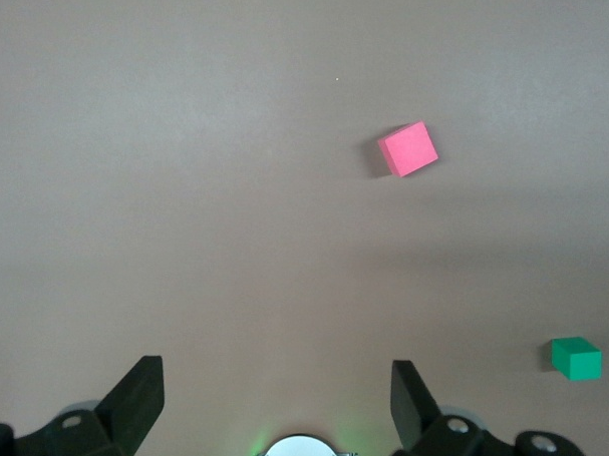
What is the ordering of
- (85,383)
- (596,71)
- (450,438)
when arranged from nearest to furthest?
1. (450,438)
2. (596,71)
3. (85,383)

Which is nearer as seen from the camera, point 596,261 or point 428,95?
point 428,95

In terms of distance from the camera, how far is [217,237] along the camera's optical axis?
2.133 ft

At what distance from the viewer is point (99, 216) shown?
0.648 meters

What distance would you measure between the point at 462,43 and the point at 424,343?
48.8 centimetres

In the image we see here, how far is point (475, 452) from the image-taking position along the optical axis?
0.312 ft

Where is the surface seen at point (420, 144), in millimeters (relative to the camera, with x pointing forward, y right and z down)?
(556, 166, -118)

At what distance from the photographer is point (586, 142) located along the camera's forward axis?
1.975 feet

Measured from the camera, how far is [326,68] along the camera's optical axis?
0.591 m

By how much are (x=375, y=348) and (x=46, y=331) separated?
1.955ft

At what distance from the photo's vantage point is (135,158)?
0.627 metres

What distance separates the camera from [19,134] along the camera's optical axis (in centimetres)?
62.4

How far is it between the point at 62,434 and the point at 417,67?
617 mm

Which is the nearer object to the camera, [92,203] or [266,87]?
[266,87]

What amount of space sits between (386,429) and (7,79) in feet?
2.878

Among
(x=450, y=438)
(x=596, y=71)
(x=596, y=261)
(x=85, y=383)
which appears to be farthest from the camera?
(x=85, y=383)

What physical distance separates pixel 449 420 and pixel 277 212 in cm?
54.4

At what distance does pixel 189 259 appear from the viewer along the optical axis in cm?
66.0

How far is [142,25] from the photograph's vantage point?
1.919 ft

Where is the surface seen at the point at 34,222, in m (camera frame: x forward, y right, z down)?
(0.653, -0.459, -0.008)

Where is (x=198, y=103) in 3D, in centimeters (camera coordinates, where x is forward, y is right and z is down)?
(60.7, -16.6, -19.4)

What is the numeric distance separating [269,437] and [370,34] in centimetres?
72.2

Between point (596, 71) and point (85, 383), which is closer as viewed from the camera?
point (596, 71)
